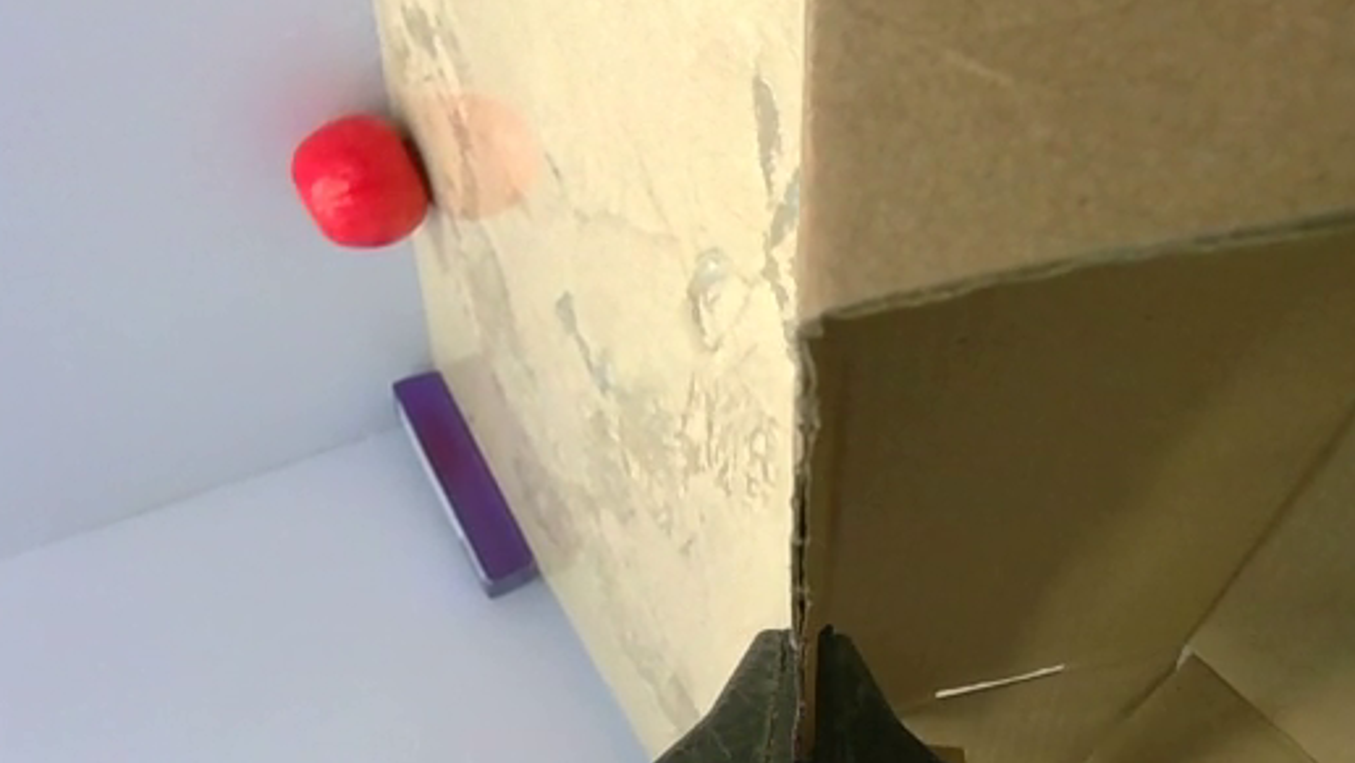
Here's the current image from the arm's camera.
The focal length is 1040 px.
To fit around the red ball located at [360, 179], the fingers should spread 6.8 cm.
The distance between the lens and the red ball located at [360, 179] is 60.3 cm.
